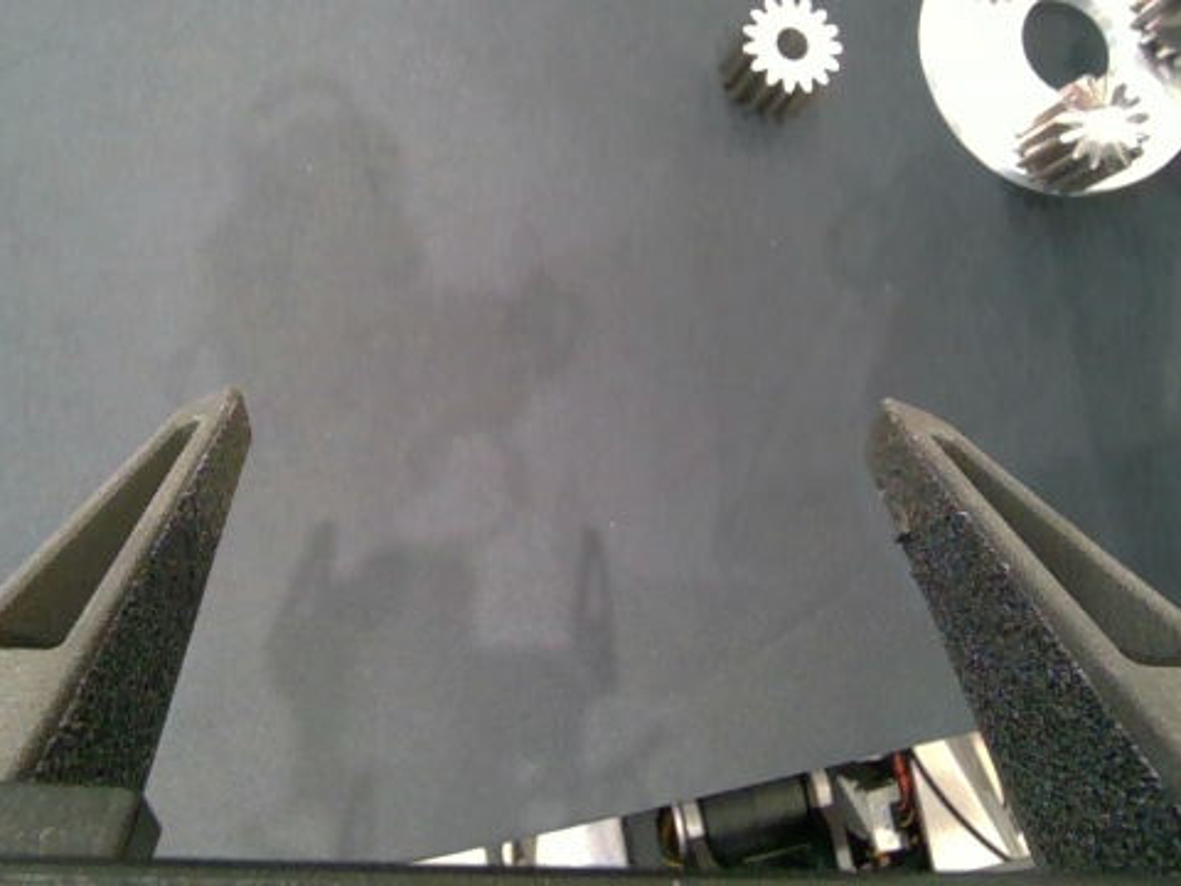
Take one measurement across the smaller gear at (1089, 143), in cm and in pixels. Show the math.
True size ~ 4.0 cm
Edge pixels: (1052, 106), (1116, 170)
Size in pixels = sqrt((1116 - 1052)**2 + (170 - 106)**2) = 91 px
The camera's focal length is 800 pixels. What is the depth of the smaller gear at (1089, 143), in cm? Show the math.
Depth = focal length * true size / size in pixels = 800 * 4.0 / 91 = 35.2 cm
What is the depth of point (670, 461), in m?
0.332
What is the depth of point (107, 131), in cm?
31.8
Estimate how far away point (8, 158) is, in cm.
31.2
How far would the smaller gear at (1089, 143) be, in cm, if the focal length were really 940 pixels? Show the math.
Depth = focal length * true size / size in pixels = 940 * 4.0 / 91 = 41.3 cm
